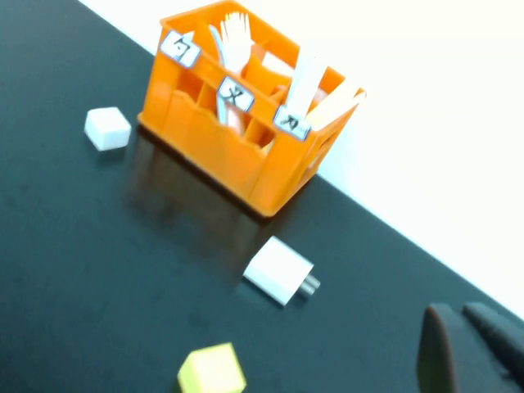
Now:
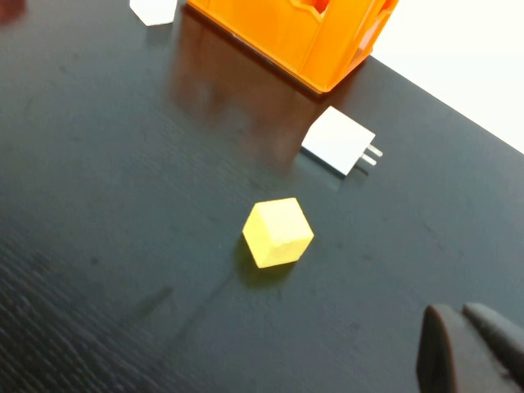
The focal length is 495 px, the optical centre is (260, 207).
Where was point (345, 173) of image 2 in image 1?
[284, 304]
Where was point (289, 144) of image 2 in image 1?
[232, 272]
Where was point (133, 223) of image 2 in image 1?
[66, 373]
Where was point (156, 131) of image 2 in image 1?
[100, 266]
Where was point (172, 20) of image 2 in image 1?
[126, 144]
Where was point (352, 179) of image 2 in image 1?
[291, 306]
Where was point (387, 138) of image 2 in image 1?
[327, 262]
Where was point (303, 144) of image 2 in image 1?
[244, 274]
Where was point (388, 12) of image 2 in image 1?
[329, 143]
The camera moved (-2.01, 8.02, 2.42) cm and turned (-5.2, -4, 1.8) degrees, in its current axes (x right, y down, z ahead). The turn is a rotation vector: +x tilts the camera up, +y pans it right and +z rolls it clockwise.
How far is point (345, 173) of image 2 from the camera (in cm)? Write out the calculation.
In image 1: (284, 304)
Lens distortion: small
Corrected for the turn = (284, 304) rotated by (5.2, 4, -1.8) degrees = (321, 257)
Shift in y = 257 − 173 = 84 px
Pixels from centre = 257 − 207 = 50 px
Depth = (focal length × move down − pixels from centre × move ahead) ÷ shift = (495 × 8.02 − 50 × 2.42) ÷ 84 = (3969.9 − 121) ÷ 84 = 3848.9 ÷ 84 = 45.8 cm
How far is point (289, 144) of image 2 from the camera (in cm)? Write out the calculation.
In image 1: (232, 272)
Lens distortion: small
Corrected for the turn = (232, 272) rotated by (5.2, 4, -1.8) degrees = (268, 227)
Shift in y = 227 − 144 = 83 px
Pixels from centre = 227 − 207 = 20 px
Depth = (focal length × move down − pixels from centre × move ahead) ÷ shift = (495 × 8.02 − 20 × 2.42) ÷ 83 = (3969.9 − 48.4) ÷ 83 = 3921.5 ÷ 83 = 47.2 cm
